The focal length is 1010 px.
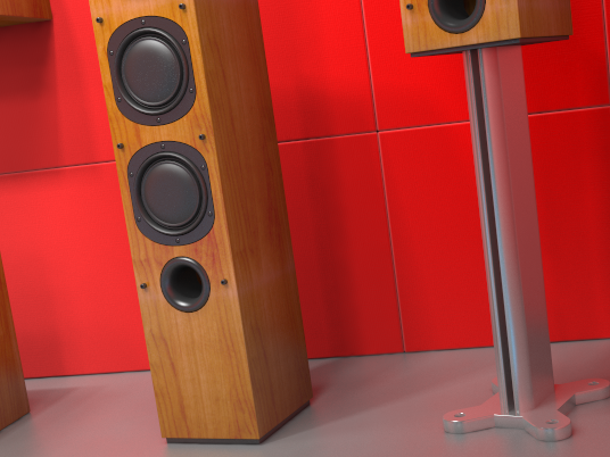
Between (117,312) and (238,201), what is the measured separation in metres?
0.77

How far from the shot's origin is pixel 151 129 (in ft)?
5.78

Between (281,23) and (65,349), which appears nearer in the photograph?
(281,23)

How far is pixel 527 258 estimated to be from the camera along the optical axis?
1.69m

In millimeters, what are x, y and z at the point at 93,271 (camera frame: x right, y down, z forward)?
(-493, 101, 2423)

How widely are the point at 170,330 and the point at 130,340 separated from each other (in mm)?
636

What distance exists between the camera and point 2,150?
2.43m

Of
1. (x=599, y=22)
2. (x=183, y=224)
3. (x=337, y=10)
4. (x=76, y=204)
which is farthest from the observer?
(x=76, y=204)

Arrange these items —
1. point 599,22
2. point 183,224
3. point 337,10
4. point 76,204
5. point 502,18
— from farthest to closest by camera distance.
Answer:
point 76,204
point 337,10
point 599,22
point 183,224
point 502,18

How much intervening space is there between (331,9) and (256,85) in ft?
1.33

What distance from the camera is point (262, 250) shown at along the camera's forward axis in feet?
6.03

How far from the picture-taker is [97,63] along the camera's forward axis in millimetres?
2335

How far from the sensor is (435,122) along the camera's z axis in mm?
2156

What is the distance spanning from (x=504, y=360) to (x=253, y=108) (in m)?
0.64

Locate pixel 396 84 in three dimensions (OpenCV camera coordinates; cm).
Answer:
(20, -31, 216)

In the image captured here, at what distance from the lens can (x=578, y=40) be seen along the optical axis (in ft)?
6.73

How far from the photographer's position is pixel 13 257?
2470mm

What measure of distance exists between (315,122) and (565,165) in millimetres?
548

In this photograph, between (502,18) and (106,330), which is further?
(106,330)

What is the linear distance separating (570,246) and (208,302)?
82 centimetres

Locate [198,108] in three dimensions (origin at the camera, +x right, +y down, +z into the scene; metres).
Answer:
(-0.18, -0.20, 1.72)

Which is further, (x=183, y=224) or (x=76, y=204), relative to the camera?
(x=76, y=204)

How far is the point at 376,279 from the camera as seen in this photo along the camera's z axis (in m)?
2.25
